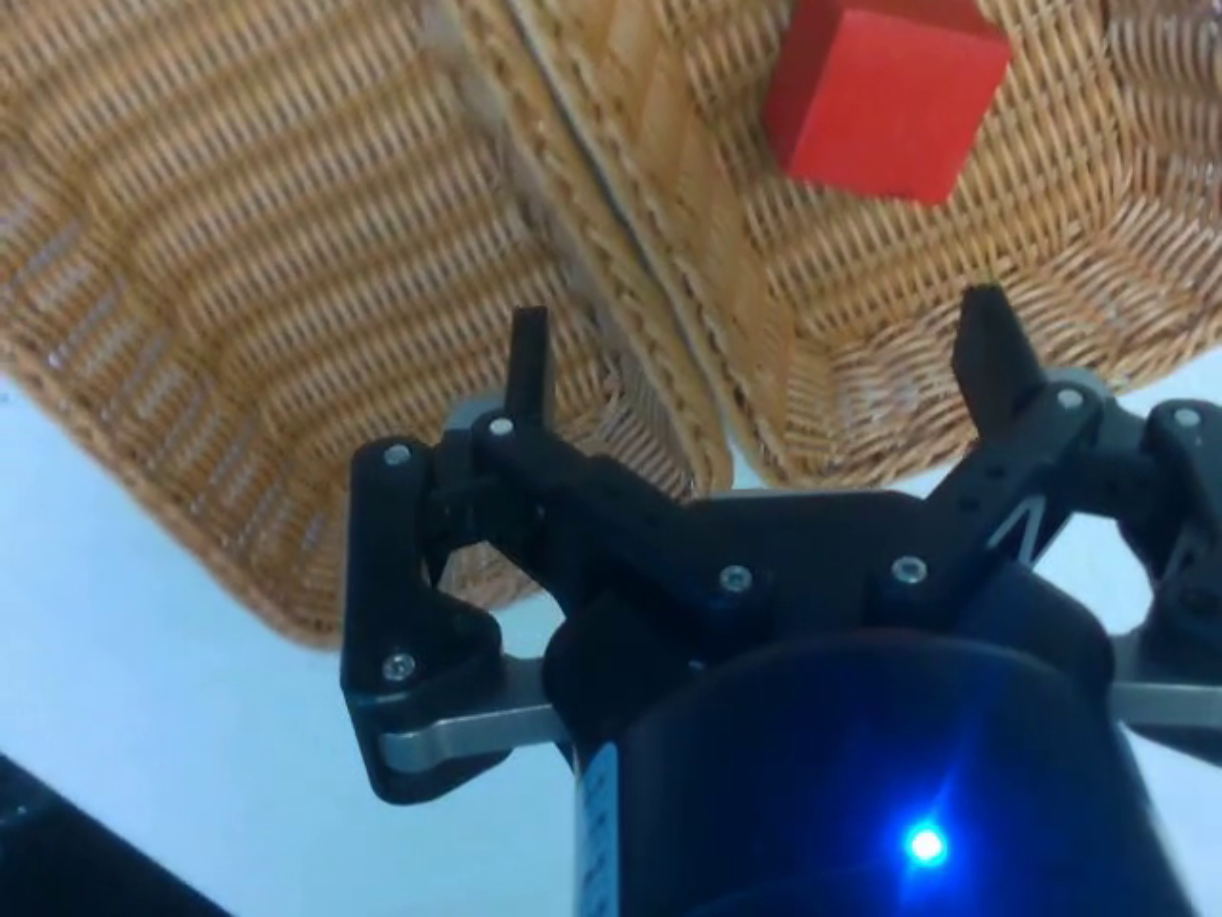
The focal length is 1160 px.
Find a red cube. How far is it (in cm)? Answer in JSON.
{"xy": [884, 85], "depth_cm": 32.7}
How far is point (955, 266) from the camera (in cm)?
42.7
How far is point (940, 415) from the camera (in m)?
0.421
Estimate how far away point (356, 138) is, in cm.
38.7
